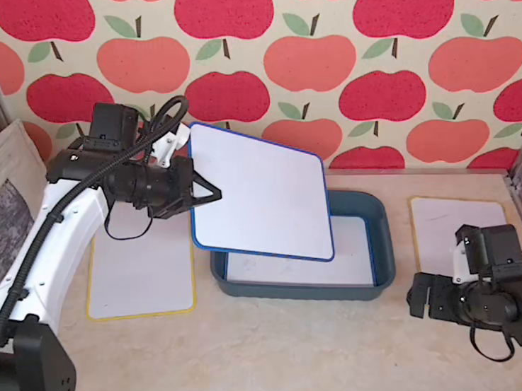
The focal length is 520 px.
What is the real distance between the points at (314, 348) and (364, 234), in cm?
28.5
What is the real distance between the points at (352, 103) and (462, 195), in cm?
33.7
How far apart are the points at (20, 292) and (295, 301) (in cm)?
60.8
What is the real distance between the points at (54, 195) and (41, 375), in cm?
20.1
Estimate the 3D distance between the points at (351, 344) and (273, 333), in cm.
14.7
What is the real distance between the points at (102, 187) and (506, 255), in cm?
49.6
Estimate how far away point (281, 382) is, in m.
0.906
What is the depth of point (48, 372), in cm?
47.8
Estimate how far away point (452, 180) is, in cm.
123.0
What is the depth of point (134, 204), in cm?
72.2
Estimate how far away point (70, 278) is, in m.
0.547
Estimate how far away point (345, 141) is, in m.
1.209
